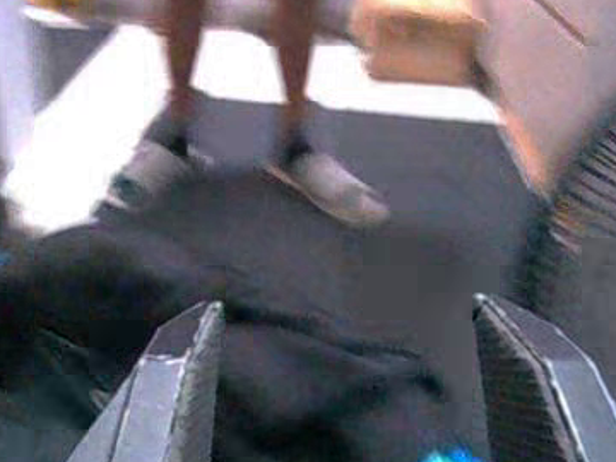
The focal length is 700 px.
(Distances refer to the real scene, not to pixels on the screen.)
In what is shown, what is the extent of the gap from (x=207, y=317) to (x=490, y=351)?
42 mm

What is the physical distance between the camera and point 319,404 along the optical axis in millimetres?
232

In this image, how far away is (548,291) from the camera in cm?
40.5

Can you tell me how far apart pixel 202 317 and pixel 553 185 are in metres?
0.33

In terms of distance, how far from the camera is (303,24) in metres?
1.25

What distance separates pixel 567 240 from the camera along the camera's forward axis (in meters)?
0.40

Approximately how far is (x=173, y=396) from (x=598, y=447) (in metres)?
0.05

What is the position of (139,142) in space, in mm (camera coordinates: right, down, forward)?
(-338, -174, 1375)

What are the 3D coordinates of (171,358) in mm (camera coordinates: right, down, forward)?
(-18, 17, 89)

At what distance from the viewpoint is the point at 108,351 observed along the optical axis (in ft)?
0.90

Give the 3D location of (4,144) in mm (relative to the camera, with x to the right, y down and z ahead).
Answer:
(-482, -137, 1076)

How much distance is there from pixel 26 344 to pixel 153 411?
0.22m

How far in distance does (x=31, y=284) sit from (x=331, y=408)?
5.10 inches

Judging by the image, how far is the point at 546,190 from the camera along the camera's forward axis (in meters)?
0.40

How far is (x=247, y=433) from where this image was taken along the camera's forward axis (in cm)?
24.4

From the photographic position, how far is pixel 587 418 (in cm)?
8.0

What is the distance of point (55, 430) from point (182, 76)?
1.08m

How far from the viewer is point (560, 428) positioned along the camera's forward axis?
80mm
